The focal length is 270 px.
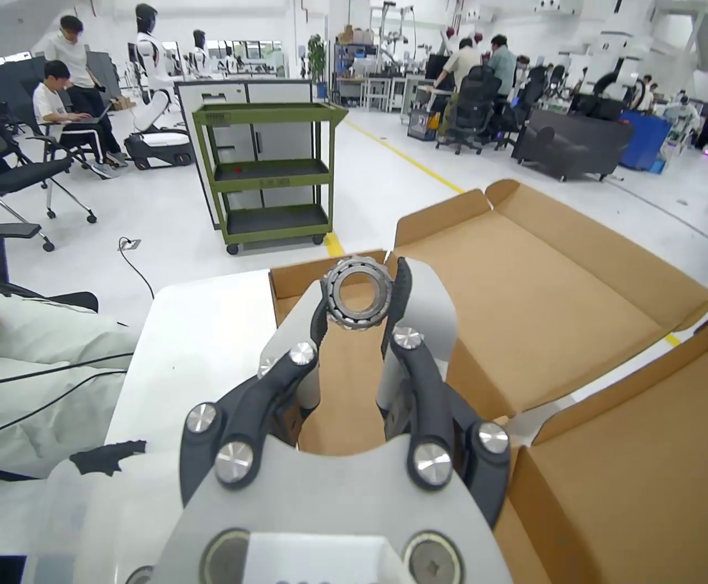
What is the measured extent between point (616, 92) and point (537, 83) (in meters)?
0.870

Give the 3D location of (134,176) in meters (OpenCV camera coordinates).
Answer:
(-2.114, -1.049, 2.541)

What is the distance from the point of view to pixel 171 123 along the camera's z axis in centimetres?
305.3

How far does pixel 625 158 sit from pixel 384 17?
459.0cm

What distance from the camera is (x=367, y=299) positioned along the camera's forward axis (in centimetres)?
46.3

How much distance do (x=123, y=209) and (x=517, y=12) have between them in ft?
22.624

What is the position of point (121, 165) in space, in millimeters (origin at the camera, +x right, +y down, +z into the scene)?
(-2414, -1247, 2706)

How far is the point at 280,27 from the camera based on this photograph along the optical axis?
4.527 m

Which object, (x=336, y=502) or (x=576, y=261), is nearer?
(x=336, y=502)

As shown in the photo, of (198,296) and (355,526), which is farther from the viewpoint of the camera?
(198,296)

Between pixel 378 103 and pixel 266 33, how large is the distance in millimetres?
2379

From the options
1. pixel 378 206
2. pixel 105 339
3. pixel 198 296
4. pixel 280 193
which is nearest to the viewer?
pixel 198 296

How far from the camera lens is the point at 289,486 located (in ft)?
0.177

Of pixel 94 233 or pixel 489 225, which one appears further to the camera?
pixel 94 233

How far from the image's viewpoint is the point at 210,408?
0.072m

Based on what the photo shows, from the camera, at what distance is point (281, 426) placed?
0.077 m

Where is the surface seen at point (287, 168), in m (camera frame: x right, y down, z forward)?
(-0.325, -0.622, 1.455)

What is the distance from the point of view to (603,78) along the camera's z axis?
2.133m

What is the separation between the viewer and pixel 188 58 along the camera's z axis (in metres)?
3.627

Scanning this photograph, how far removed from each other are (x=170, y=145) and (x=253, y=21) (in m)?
3.743

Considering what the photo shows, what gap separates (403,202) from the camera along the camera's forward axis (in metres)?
2.069

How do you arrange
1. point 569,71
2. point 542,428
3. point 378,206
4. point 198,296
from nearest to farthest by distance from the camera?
1. point 542,428
2. point 198,296
3. point 378,206
4. point 569,71

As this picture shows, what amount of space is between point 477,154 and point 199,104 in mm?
3209
